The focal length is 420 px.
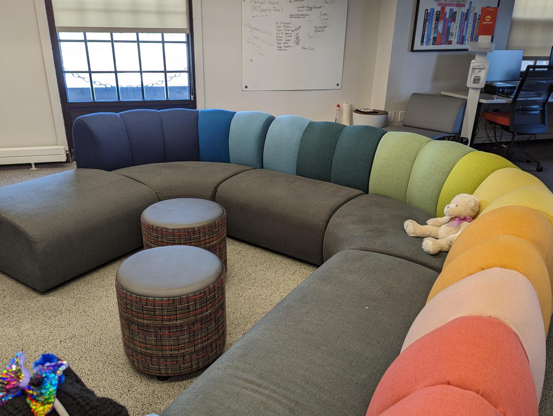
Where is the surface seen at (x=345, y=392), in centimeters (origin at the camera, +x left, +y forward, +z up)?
(-19, 116, -51)

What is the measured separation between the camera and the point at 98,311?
6.86ft

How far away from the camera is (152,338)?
5.17 feet

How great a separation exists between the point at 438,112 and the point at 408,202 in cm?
226

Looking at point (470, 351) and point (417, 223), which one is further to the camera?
point (417, 223)

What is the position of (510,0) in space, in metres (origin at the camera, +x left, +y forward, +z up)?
(-2.79, 5.24, 2.48)

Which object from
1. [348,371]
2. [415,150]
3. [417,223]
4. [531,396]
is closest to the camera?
[531,396]

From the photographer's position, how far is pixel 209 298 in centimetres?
162

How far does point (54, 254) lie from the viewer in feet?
7.00

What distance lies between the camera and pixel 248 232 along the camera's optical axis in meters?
2.75

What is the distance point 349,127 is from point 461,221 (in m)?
1.14

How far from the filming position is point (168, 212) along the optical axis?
2.27 metres

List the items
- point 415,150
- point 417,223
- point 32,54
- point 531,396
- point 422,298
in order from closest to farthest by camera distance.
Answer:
point 531,396, point 422,298, point 417,223, point 415,150, point 32,54

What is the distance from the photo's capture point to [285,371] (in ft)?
4.05

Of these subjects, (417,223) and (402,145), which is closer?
(417,223)

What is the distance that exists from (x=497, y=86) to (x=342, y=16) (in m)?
1.92

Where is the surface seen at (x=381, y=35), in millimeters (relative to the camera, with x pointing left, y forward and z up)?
(-1189, 4917, 1952)

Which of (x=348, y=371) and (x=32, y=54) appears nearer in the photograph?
(x=348, y=371)

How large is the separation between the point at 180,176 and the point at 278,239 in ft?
2.78

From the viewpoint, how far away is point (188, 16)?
4.35m

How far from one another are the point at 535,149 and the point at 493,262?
17.2ft

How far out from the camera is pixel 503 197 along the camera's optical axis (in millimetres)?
1843

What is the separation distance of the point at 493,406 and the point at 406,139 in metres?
2.12
